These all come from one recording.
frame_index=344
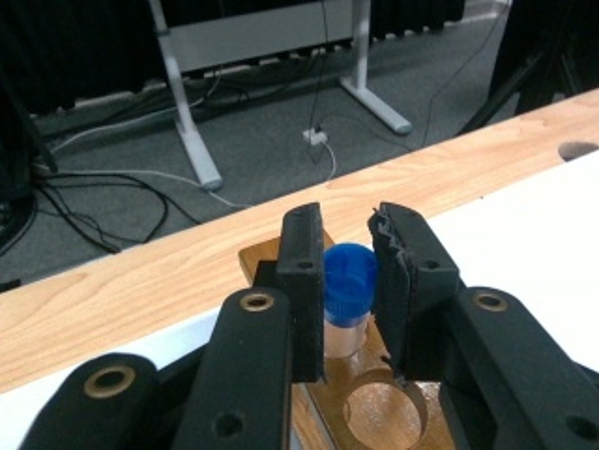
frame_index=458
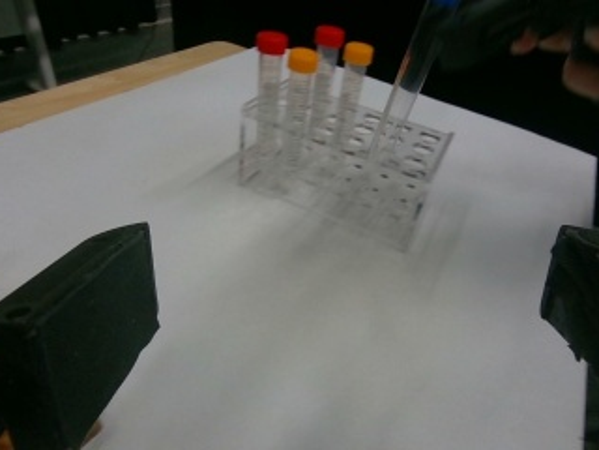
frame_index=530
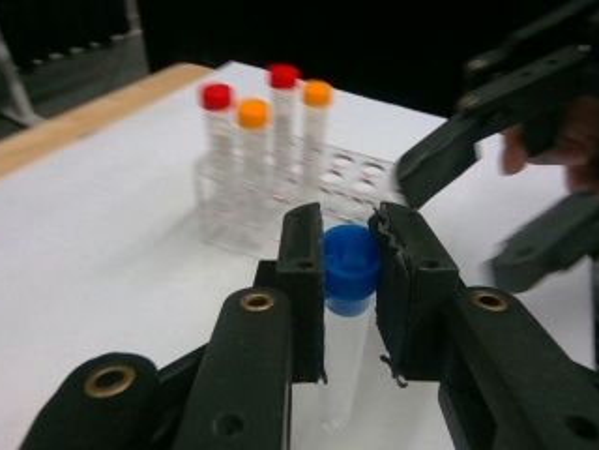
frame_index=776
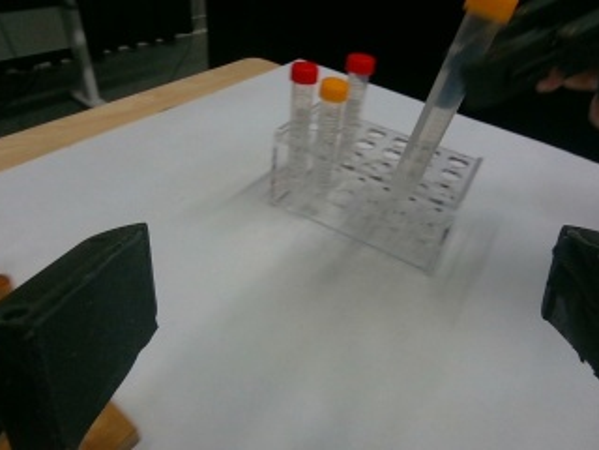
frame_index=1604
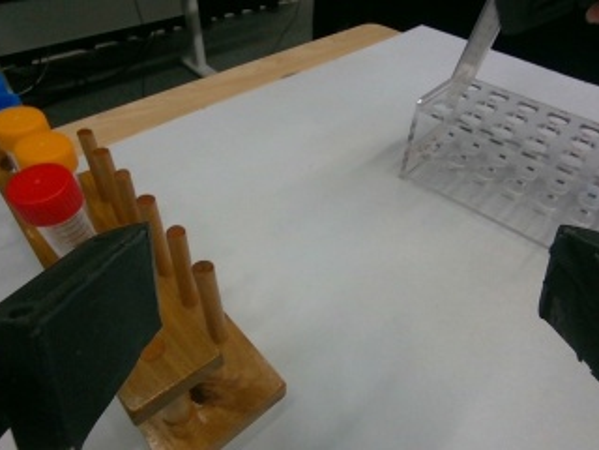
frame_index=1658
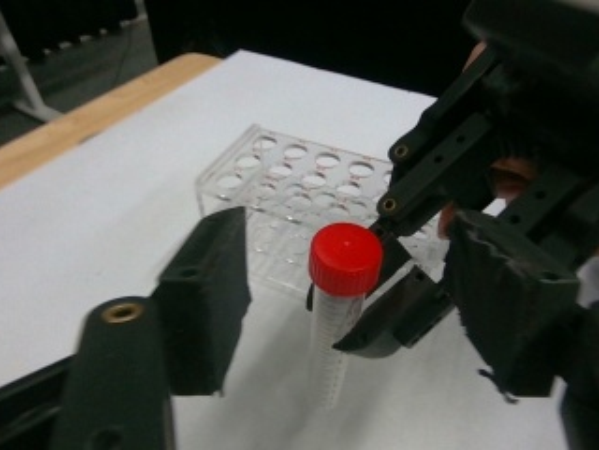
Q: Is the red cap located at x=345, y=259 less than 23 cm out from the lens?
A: yes
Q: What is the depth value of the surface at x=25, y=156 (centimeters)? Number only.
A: 43
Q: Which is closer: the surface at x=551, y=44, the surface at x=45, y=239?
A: surface at x=551, y=44
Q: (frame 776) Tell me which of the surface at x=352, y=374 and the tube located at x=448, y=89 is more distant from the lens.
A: surface at x=352, y=374
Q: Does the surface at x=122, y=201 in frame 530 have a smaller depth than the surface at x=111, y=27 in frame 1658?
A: yes
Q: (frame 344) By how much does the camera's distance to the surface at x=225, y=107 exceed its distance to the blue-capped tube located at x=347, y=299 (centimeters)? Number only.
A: 168
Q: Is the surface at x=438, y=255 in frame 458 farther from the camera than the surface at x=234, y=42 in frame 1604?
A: no
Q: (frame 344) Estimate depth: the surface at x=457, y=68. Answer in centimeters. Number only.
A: 194
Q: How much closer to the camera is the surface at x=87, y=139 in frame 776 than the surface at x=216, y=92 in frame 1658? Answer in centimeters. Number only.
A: 7
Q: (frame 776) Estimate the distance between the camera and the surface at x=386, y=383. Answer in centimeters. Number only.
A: 25
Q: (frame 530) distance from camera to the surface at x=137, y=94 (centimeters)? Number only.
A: 57
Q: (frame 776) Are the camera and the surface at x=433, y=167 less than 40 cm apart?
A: yes
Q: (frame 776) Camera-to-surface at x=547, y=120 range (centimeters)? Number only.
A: 83
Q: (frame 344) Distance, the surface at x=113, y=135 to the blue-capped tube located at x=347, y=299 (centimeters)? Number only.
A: 177
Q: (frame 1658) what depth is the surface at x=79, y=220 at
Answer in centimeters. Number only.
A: 33
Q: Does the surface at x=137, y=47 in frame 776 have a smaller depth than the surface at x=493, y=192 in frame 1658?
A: no
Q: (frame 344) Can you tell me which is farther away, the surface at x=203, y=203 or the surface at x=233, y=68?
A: surface at x=233, y=68
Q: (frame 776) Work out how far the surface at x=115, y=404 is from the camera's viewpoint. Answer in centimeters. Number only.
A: 21
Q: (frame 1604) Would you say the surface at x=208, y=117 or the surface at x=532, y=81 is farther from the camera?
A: surface at x=532, y=81
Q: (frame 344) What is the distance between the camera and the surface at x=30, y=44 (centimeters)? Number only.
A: 158
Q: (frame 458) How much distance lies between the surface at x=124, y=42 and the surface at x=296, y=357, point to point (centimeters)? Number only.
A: 248
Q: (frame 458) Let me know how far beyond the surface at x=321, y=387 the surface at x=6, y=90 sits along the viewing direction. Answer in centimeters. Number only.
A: 144
